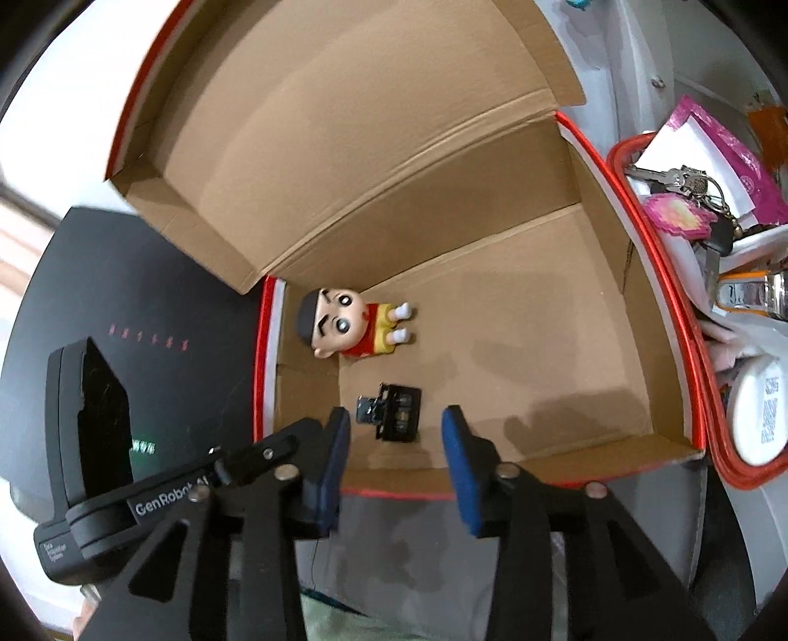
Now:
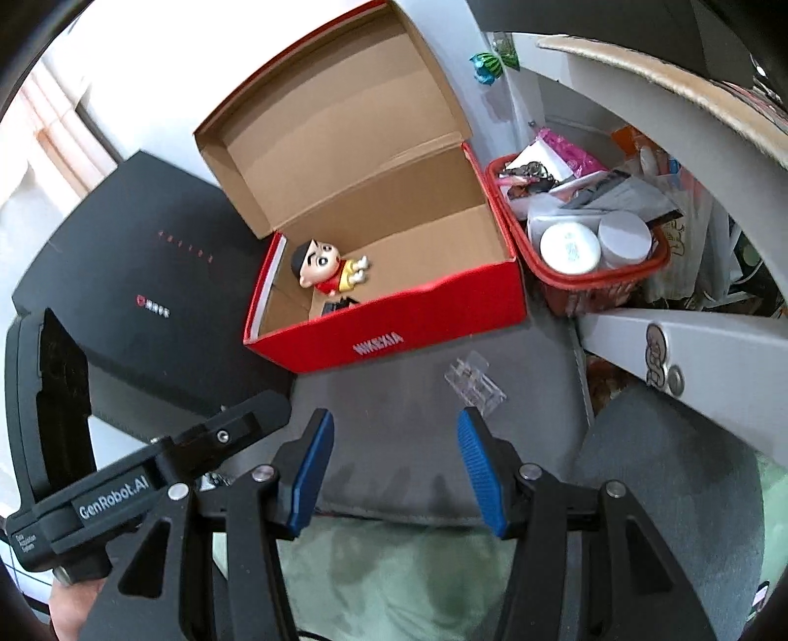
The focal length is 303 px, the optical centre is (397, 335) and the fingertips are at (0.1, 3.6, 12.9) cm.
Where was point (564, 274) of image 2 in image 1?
[750, 470]
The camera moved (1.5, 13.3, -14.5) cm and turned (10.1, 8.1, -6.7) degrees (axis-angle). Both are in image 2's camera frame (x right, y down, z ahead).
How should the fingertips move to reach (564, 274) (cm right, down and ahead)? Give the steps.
In image 1: (750, 470)
Lens distortion: too large to triangulate
Depth: about 20.2 cm
Right of the camera: about 12.7 cm
Down from the camera: about -4.6 cm
From the fingertips = (right, down, depth) - fingertips = (12.7, -4.6, 20.2) - (0.1, 3.6, 12.9) = (12.6, -8.2, 7.3) cm
If I closed now, would that point be between the fingertips? no
